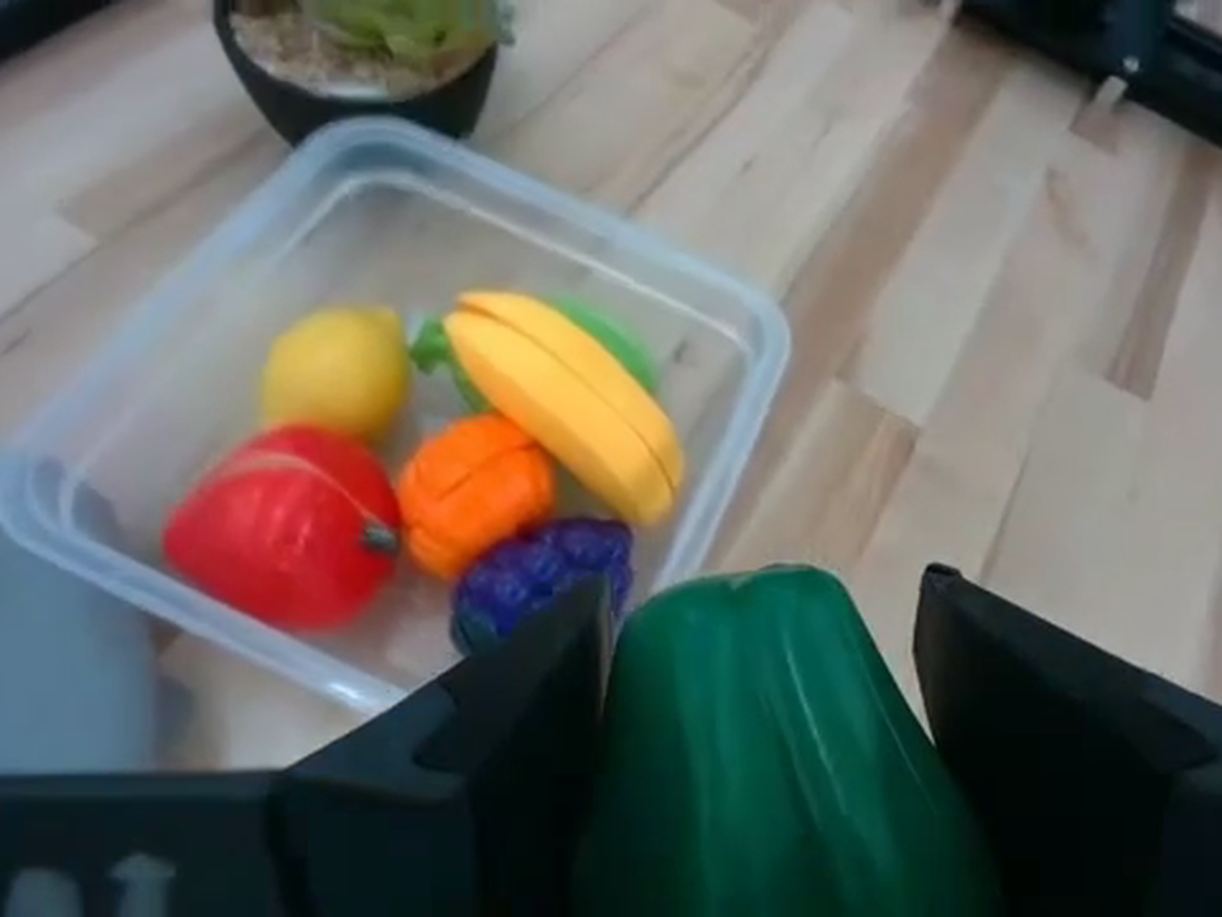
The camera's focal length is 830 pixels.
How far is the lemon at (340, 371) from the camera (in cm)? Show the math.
Actual size ≈ 4.3 cm
Edge pixels: (266, 362), (407, 379)
Apparent size = √((407 - 266)² + (379 - 362)²) = 142 px
Depth = focal length · actual size / apparent size = 830 · 4.3 / 142 = 25.1 cm
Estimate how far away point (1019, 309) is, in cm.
39.0
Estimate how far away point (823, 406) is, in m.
0.341
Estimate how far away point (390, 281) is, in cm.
32.7
